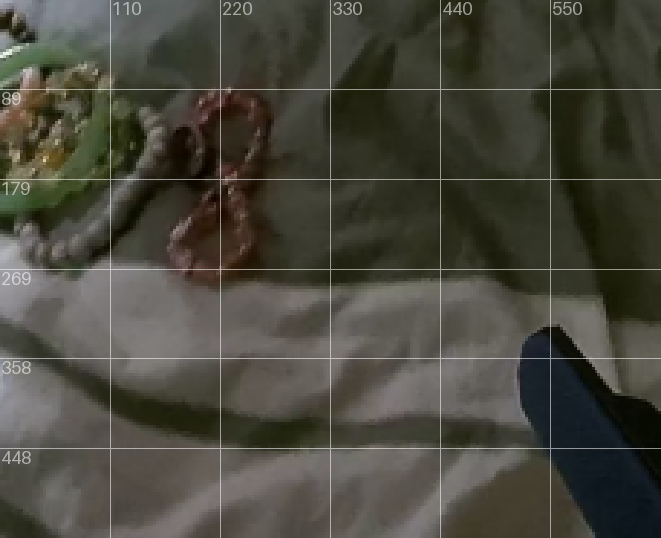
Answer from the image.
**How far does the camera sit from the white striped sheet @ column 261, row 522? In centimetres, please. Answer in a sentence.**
From the viewpoint of this photo, the white striped sheet @ column 261, row 522 is 15.8 centimeters away.

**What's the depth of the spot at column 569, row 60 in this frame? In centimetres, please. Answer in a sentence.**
From where the picture was taken, the spot at column 569, row 60 is about 19.7 centimeters away.

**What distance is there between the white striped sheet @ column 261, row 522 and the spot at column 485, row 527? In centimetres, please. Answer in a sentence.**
Measured point to point, the white striped sheet @ column 261, row 522 and the spot at column 485, row 527 are 5.7 centimeters apart.

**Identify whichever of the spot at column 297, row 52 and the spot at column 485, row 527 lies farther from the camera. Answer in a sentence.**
Comparing how far the spot at column 297, row 52 and the spot at column 485, row 527 are from the camera, the farther is the spot at column 297, row 52.

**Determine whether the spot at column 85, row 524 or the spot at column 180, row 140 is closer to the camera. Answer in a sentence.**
Looking at the spot at column 85, row 524 and the spot at column 180, row 140, the camera sits closer to the spot at column 85, row 524.

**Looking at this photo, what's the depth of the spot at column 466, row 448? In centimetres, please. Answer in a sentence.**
From the lens, the spot at column 466, row 448 is about 16.1 centimeters away.

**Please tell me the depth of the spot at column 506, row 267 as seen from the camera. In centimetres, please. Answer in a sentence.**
The spot at column 506, row 267 sits 18.3 centimeters from the camera.

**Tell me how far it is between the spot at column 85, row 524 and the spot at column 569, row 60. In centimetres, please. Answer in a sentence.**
The distance separating the spot at column 85, row 524 and the spot at column 569, row 60 is roughly 20.6 centimeters.

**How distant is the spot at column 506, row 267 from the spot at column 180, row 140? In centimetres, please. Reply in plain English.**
Straight-line distance, the spot at column 180, row 140 to the spot at column 506, row 267: 11.5 centimeters.

